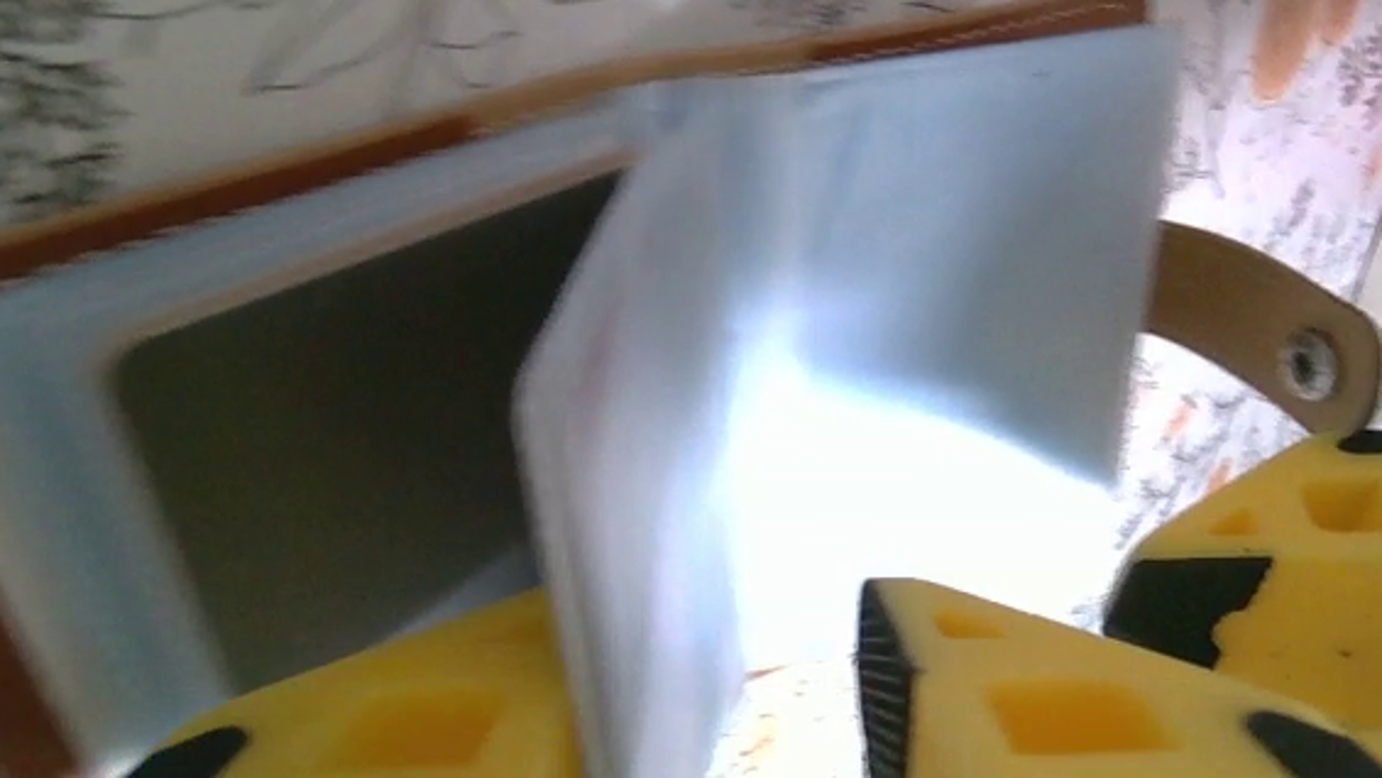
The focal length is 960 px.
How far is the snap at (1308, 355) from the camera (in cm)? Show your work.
Physical span: about 1.0 cm
Opposite edges: (1308, 331), (1308, 397)
Span in pixels = 397 - 331 = 66 px
Distance = focal length * physical span / span in pixels = 960 * 1.0 / 66 = 14.5 cm
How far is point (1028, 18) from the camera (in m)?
0.16
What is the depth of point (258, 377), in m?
0.08
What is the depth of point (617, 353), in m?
0.09
